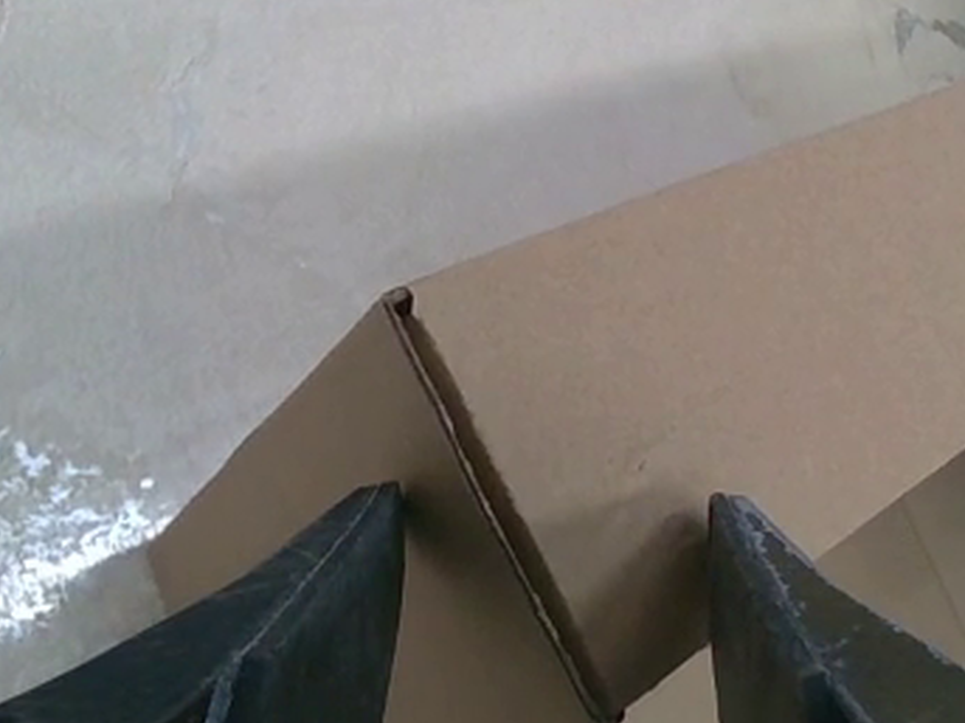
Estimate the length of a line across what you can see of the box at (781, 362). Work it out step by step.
True size ≈ 5.9 cm
Edges: (657, 195), (886, 505)
Apparent size = √((886 - 657)² + (505 - 195)²) = 385 px
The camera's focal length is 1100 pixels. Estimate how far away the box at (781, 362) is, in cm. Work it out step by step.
Depth = focal length × true size / apparent size = 1100 × 5.9 / 385 = 16.9 cm
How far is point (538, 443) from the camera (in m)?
0.142
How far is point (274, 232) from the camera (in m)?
0.322
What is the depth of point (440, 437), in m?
0.141
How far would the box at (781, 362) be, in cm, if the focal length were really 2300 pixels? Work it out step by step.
Depth = focal length × true size / apparent size = 2300 × 5.9 / 385 = 35.2 cm
